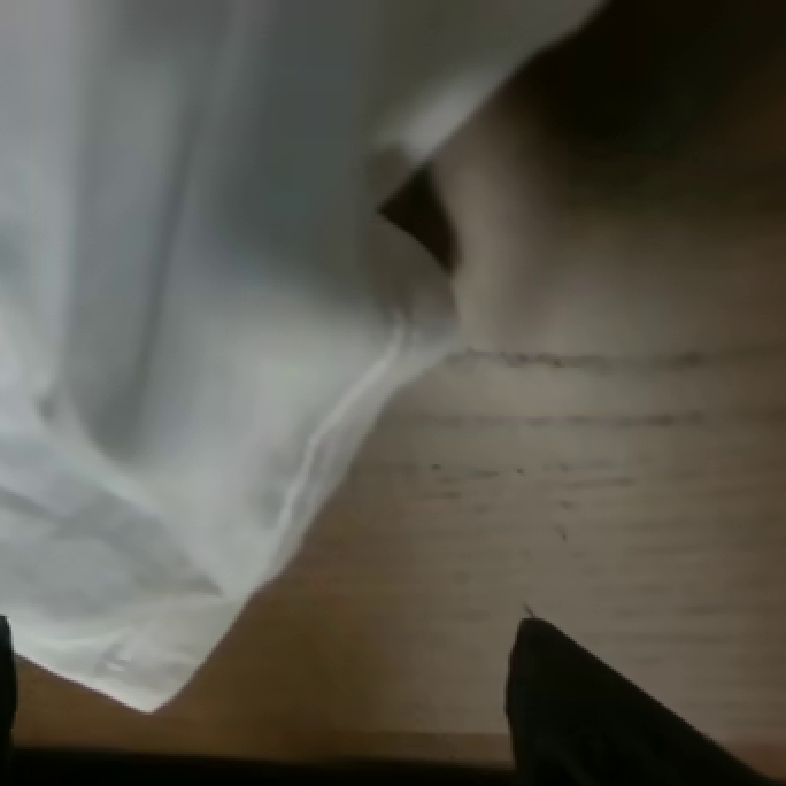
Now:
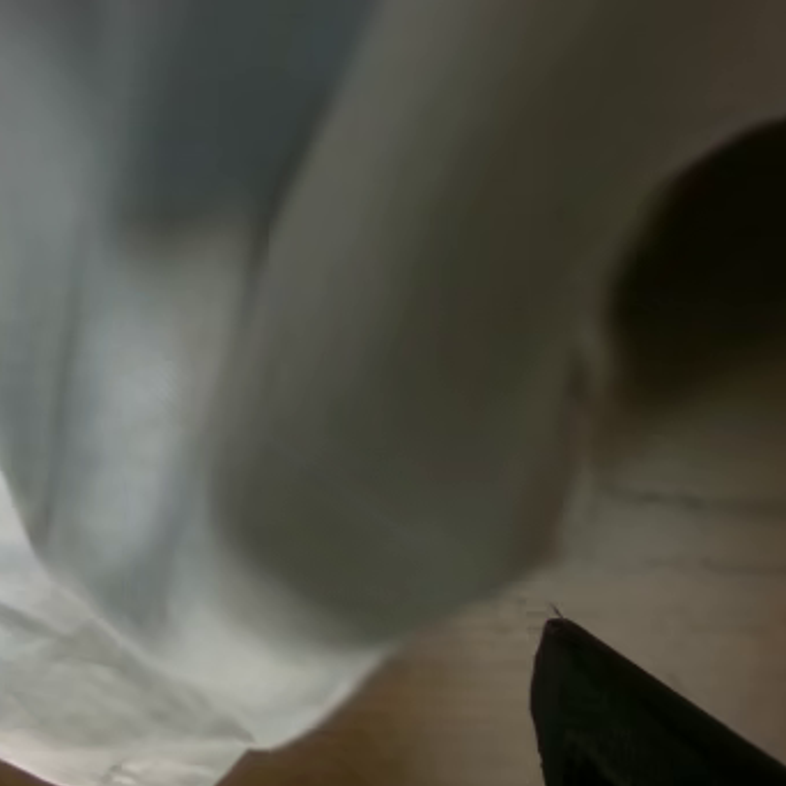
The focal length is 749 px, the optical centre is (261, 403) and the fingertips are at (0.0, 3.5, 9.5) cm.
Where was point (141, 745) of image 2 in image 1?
[129, 611]
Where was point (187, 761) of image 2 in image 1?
[171, 647]
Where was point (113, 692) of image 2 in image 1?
[106, 564]
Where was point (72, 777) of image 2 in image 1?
[70, 666]
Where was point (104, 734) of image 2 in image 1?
[99, 604]
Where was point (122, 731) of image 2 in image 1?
[114, 599]
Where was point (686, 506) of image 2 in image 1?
[548, 364]
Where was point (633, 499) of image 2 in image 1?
[508, 361]
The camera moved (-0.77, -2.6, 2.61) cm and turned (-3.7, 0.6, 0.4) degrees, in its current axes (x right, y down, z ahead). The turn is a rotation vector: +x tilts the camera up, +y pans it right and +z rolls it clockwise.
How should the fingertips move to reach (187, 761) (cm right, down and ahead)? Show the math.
In image 1: (171, 647)
Lens distortion: small
With the camera's turn undone = (171, 647) rotated by (3.7, -0.6, -0.4) degrees = (166, 595)
Disparity in y = 595 − 761 = -166 px
Pixels from centre = 595 − 403 = 192 px
Depth = (focal length × move down − pixels from centre × move ahead) ÷ disparity = (749 × (-2.6) − 192 × 2.61) ÷ (-166) = (-1947.4 − 501.12) ÷ (-166) = -2448.52 ÷ (-166) = 14.8 cm
Right of the camera = (x − centre x) × depth ÷ focal length = (187 − 261) × 14.8 ÷ 749 = -1.5 cm
Down from the camera = (y − centre y) × depth ÷ focal length = (761 − 403) × 14.8 ÷ 749 = 7.1 cm
From the fingertips = (right, down, depth) − fingertips = (-1.5, 7.1, 14.8) − (0.0, 3.5, 9.5) = (-1.5, 3.6, 5.3) cm
Would closing now pinch that exact spot? no
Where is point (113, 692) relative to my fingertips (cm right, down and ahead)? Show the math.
In image 1: (106, 564)
Lens distortion: small
With the camera's turn undone = (106, 564) rotated by (3.7, -0.6, -0.4) degrees = (101, 515)
Disparity in y = 515 − 692 = -177 px
Pixels from centre = 515 − 403 = 112 px
Depth = (focal length × move down − pixels from centre × move ahead) ÷ disparity = (749 × (-2.6) − 112 × 2.61) ÷ (-177) = (-1947.4 − 292.32) ÷ (-177) = -2239.72 ÷ (-177) = 12.7 cm
Right of the camera = (x − centre x) × depth ÷ focal length = (113 − 261) × 12.7 ÷ 749 = -2.5 cm
Down from the camera = (y − centre y) × depth ÷ focal length = (692 − 403) × 12.7 ÷ 749 = 4.9 cm
From the fingertips = (right, down, depth) − fingertips = (-2.5, 4.9, 12.7) − (0.0, 3.5, 9.5) = (-2.5, 1.4, 3.2) cm
Would closing now pinch that exact spot? no
